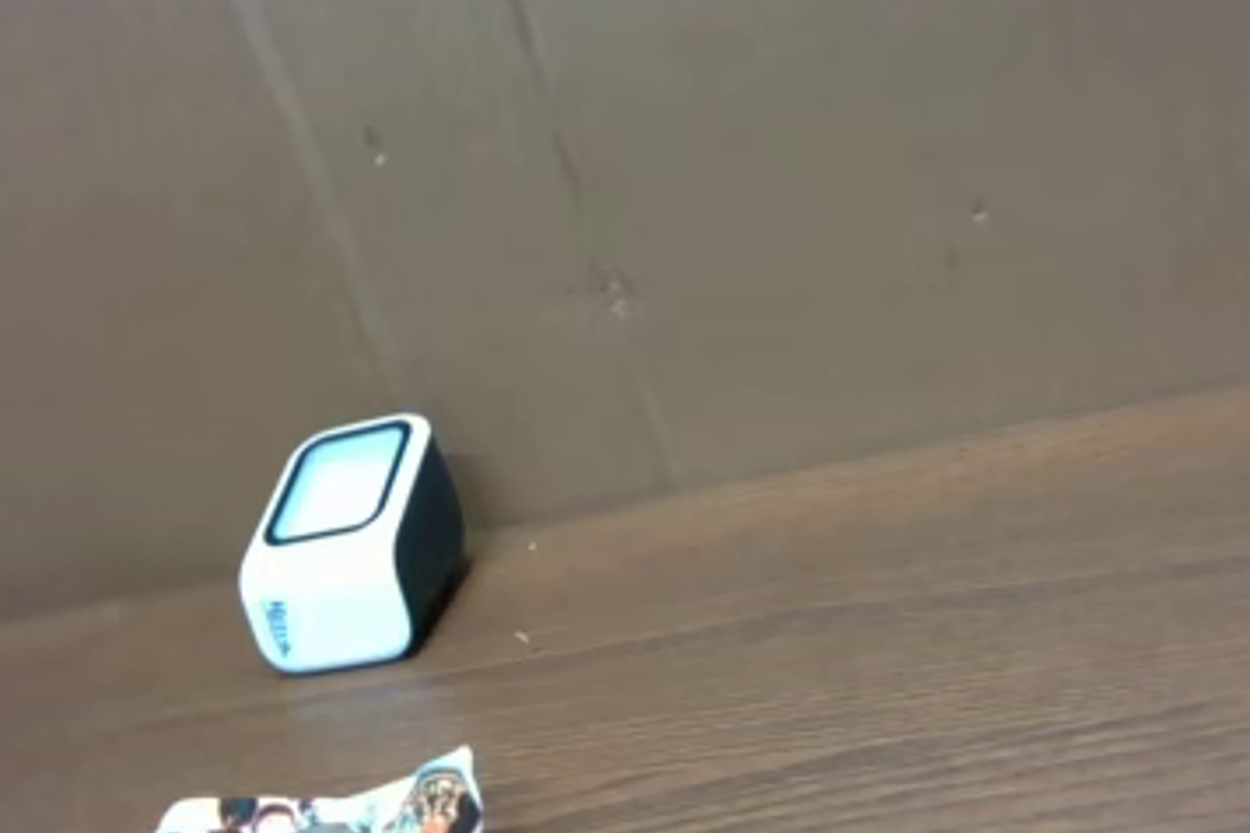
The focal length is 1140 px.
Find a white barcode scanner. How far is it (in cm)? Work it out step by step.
Pixel: (355, 554)
Endpoints: (242, 567), (458, 524)
Apparent span = sqrt((458 - 242)**2 + (567 - 524)**2) = 220 px
True span ~ 11.5 cm
Depth = focal length * true span / apparent span = 1140 * 11.5 / 220 = 59.6 cm
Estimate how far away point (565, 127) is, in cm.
58.2
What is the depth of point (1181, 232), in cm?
55.2
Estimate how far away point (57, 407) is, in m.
0.725
